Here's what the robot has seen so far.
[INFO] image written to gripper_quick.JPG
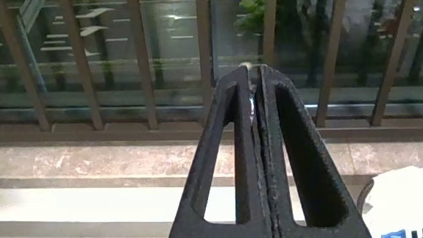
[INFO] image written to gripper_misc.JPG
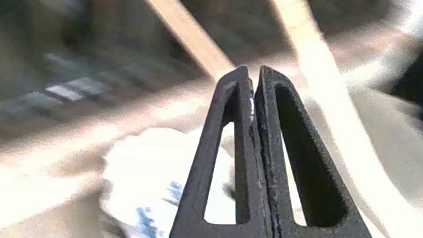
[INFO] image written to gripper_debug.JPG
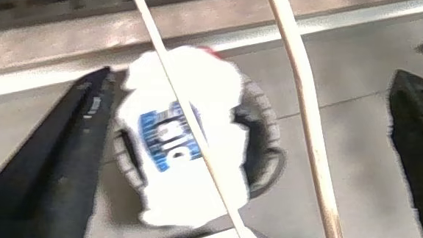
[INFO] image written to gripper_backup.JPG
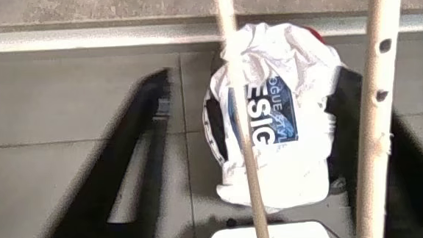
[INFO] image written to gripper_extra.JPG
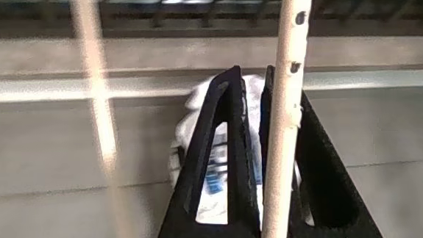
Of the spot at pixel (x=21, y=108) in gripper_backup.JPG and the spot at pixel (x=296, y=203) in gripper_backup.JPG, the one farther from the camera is the spot at pixel (x=21, y=108) in gripper_backup.JPG.
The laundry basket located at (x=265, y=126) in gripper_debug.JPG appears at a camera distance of 45.5 in.
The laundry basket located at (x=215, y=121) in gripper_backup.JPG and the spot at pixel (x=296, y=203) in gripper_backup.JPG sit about 9.4 in from each other.
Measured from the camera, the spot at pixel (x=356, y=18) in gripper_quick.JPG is 36.2 in away.
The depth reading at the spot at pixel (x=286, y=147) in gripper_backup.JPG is 38.6 in.
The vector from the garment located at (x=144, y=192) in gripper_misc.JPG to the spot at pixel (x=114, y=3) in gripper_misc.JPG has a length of 16.3 in.
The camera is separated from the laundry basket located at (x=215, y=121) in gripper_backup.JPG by 40.3 in.
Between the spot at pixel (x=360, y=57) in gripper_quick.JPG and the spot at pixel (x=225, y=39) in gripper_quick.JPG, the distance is 11.2 in.
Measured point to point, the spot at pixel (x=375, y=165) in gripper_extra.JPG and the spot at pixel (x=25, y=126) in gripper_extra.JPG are 42.0 in apart.
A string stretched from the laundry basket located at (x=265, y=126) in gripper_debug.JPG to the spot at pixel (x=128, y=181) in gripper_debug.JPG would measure 17.5 in.
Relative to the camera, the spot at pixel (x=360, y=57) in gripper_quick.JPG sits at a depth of 39.1 in.
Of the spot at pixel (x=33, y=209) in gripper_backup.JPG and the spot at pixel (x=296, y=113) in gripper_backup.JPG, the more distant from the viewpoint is the spot at pixel (x=33, y=209) in gripper_backup.JPG.
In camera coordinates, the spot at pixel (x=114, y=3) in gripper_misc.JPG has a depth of 38.6 in.
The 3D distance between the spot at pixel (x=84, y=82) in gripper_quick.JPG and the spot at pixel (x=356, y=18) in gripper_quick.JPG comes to 22.7 in.
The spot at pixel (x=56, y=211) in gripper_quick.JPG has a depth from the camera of 49.5 in.
